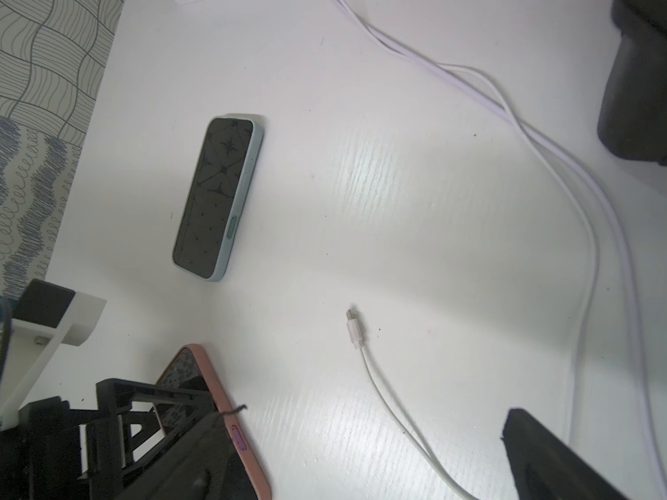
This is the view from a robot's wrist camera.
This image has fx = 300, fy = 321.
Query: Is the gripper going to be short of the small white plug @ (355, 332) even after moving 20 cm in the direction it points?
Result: Nope.
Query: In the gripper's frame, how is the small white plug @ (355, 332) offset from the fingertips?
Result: Left by 0.8 cm / down by 4.9 cm / forward by 10.7 cm.
